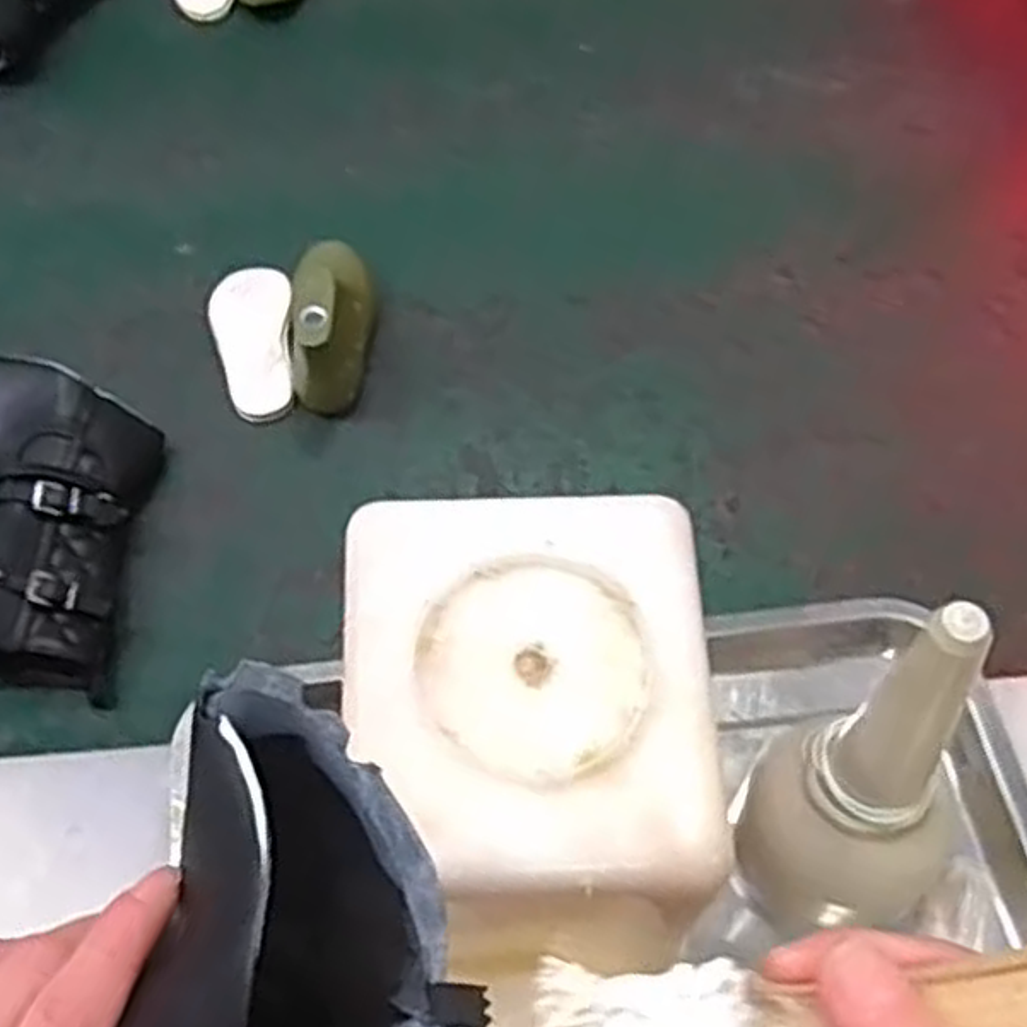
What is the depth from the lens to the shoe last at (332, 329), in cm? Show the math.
Edge pixels: (336, 240), (328, 418)
Real size across the view ≈ 11.3 cm
Size in the image = sqrt((336 - 328)^2 + (418 - 240)^2) = 178 px
Focal length ≈ 1170 px
Depth = focal length * real size / size in the image = 1170 * 11.3 / 178 = 74.3 cm
